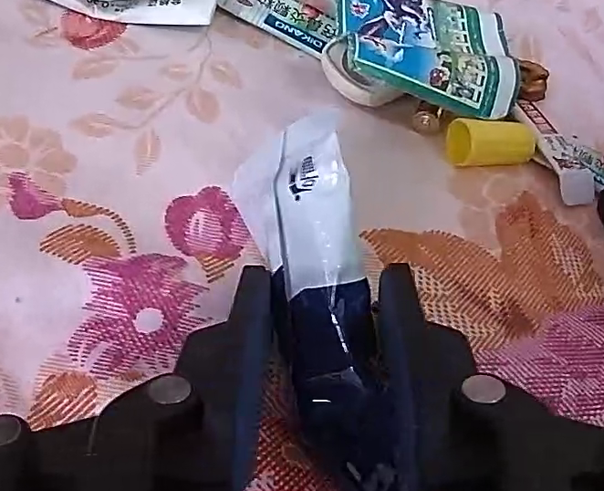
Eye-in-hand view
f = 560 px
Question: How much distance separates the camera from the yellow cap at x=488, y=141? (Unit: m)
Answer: About 0.166m.

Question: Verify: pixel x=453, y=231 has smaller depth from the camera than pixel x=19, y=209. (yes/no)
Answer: No.

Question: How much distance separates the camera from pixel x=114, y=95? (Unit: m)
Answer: About 0.152m.

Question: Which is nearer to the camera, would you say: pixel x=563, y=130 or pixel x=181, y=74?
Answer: Pixel x=181, y=74.

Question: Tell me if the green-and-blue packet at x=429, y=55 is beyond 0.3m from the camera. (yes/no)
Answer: No.

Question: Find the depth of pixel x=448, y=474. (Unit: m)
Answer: About 0.070m.

